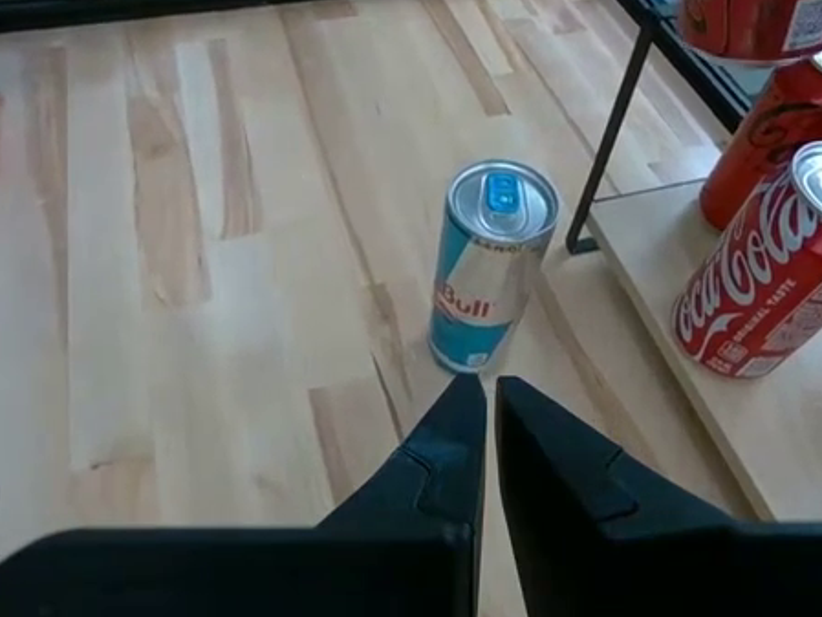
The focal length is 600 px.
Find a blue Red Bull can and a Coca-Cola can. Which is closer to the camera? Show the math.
Blue Red Bull can: pixel (504, 198), depth: about 27.5 cm
Coca-Cola can: pixel (811, 242), depth: about 24.3 cm
Compare the depths: 24.3 < 27.5
Answer: Coca-Cola can
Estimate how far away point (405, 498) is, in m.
0.063
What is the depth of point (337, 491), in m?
0.325
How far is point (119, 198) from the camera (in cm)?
42.5
